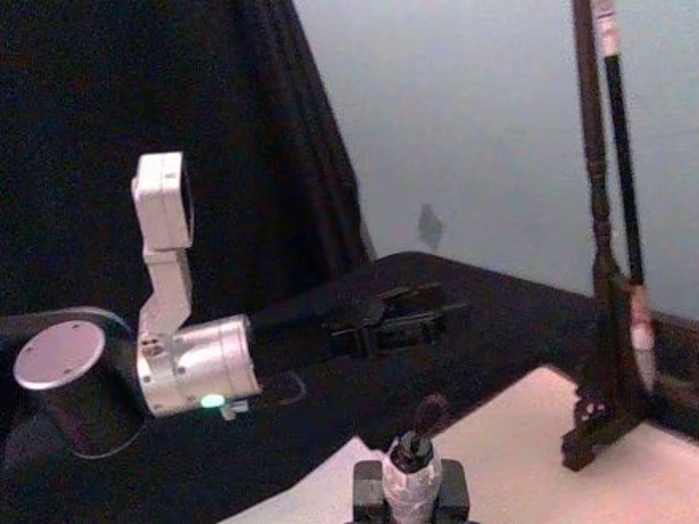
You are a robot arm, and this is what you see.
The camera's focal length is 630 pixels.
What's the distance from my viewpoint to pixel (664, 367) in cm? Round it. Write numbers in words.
thirty-nine centimetres

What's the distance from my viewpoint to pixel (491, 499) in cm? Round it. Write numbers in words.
forty-three centimetres

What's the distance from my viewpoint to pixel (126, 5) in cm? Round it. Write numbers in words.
ninety-one centimetres

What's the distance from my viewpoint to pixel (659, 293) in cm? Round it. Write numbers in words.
fifty-nine centimetres

